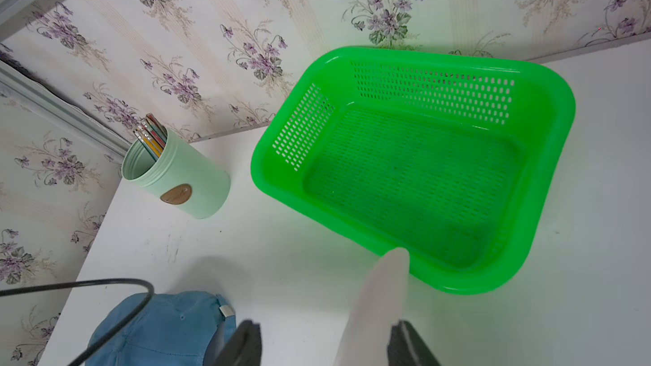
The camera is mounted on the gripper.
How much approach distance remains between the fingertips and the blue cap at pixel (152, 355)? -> 175 millimetres.
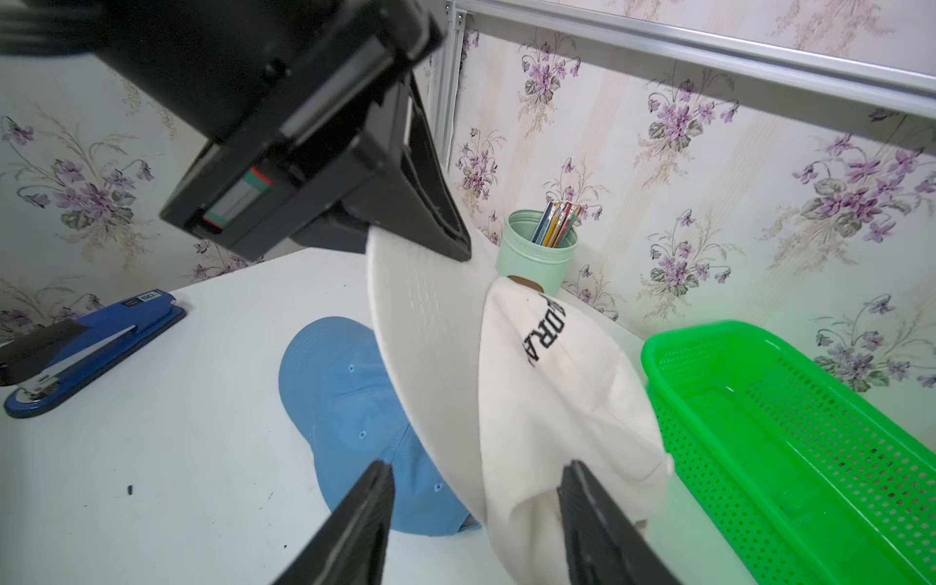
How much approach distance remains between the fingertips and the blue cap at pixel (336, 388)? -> 159 millimetres.
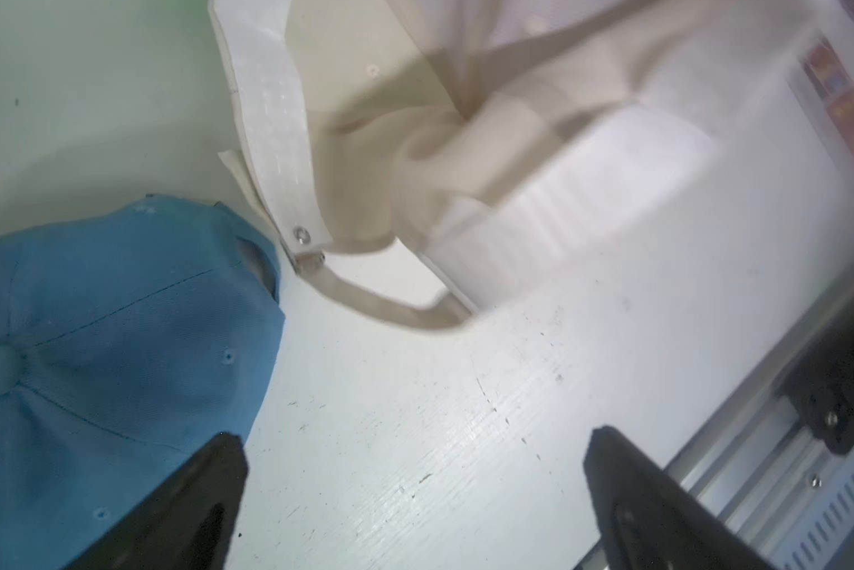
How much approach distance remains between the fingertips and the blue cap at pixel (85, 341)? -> 55 millimetres.
